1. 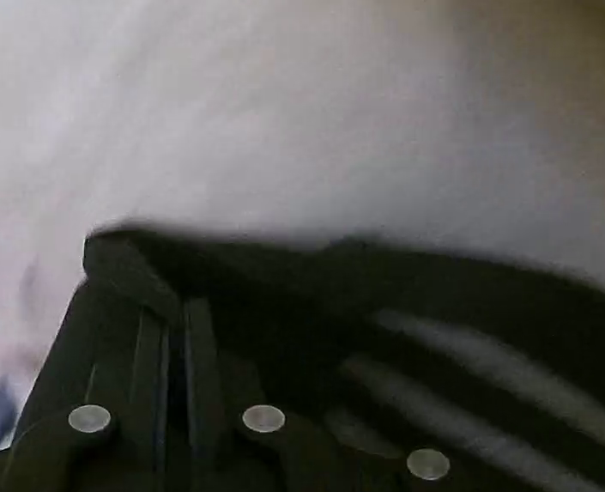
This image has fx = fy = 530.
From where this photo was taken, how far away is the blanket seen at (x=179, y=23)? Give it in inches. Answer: 4.7 inches.
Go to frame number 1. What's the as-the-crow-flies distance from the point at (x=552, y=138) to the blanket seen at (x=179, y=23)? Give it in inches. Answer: 3.6 inches.
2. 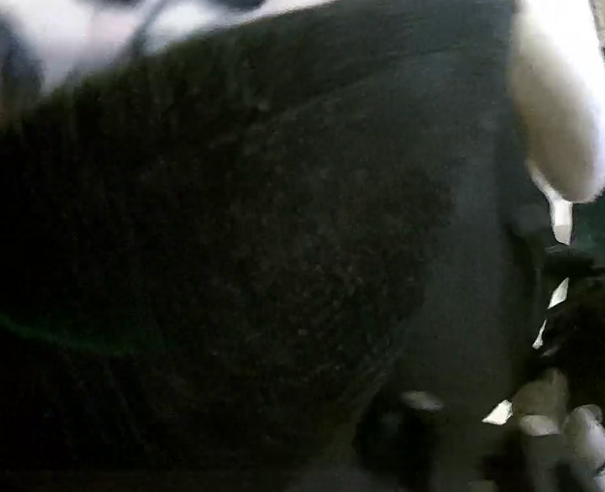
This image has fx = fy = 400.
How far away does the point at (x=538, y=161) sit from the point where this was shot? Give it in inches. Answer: 11.1 inches.
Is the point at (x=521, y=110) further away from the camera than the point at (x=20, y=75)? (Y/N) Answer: Y.
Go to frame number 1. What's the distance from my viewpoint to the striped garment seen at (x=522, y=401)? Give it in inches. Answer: 3.7 inches.
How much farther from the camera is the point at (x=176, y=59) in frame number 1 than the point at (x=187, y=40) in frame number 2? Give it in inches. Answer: 1.1 inches.
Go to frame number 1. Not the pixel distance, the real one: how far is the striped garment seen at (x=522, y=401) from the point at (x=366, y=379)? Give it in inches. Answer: 1.2 inches.
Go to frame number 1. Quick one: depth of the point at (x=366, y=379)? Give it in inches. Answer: 4.0 inches.
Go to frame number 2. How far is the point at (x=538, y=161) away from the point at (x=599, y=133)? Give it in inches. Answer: 2.4 inches.
